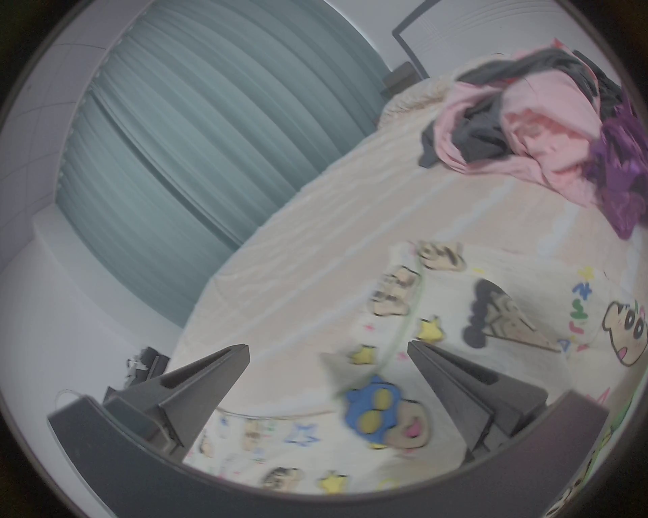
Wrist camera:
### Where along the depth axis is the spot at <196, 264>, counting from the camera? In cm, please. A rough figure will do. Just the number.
132

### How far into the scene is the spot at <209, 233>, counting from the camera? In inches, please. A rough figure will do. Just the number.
48

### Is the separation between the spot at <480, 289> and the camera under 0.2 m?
Yes

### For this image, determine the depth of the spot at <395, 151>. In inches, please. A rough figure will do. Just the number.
15

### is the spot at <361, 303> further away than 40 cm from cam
No

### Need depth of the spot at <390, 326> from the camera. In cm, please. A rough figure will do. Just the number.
13

